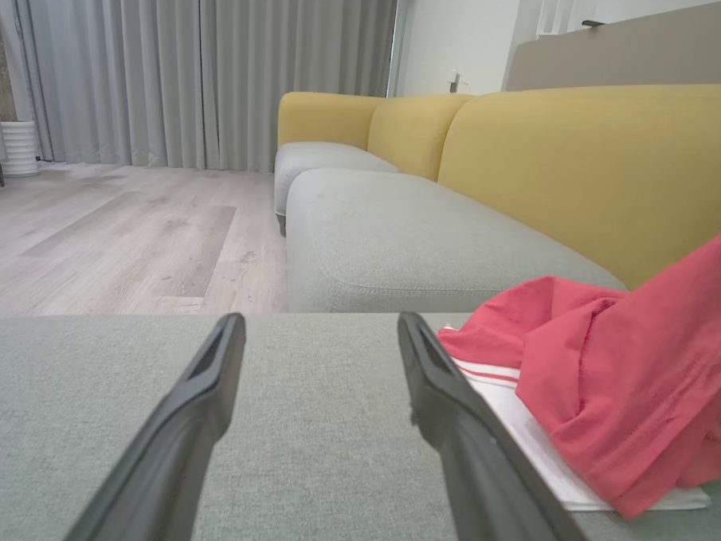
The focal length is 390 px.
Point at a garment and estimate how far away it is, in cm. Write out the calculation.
Pixel: (621, 380)
Endpoints: (638, 288), (700, 484)
Apparent size = √((700 − 638)² + (484 − 288)²) = 206 px
True size ≈ 11.5 cm
Depth = focal length × true size / apparent size = 390 × 11.5 / 206 = 21.8 cm
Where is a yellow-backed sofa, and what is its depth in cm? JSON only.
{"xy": [606, 157], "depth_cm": 77.1}
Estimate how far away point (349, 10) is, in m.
3.018
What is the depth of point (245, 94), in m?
3.177
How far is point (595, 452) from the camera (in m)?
0.204
